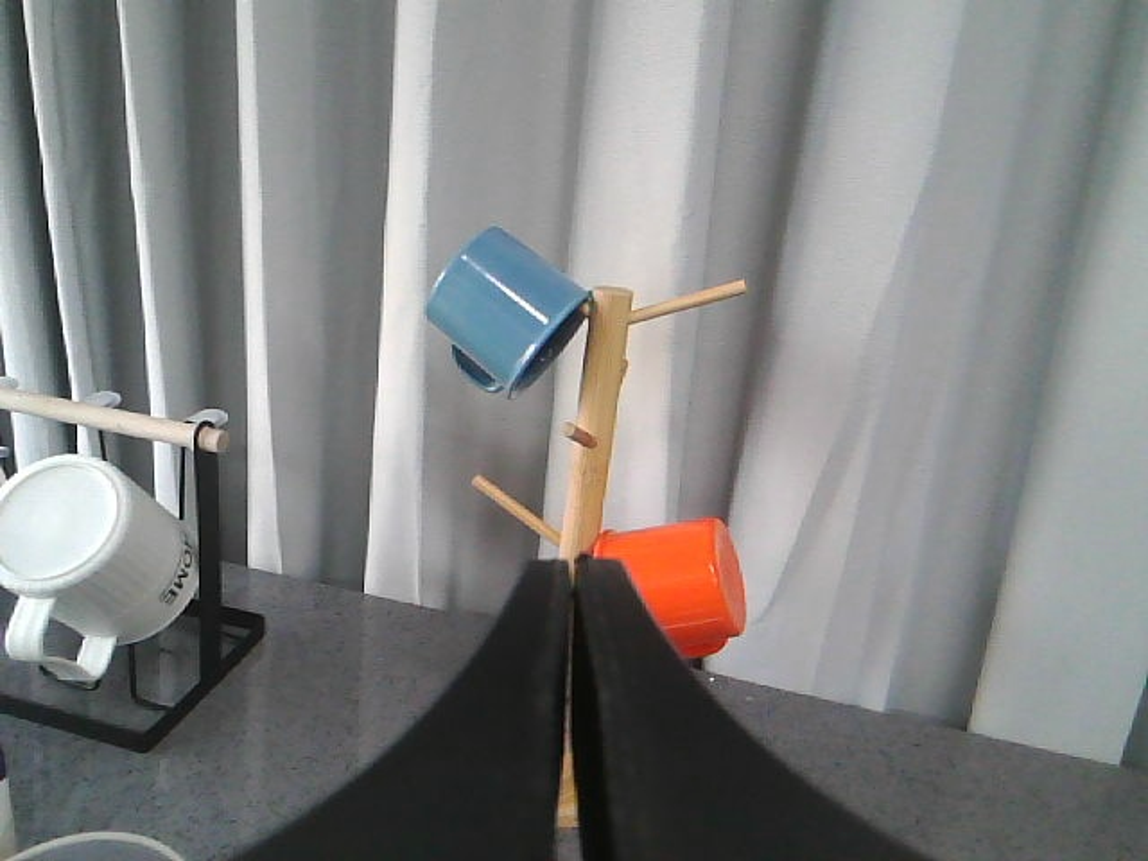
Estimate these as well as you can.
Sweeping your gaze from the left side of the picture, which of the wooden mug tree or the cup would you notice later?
The wooden mug tree
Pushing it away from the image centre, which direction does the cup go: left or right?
Left
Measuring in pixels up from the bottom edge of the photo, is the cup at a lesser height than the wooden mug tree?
Yes
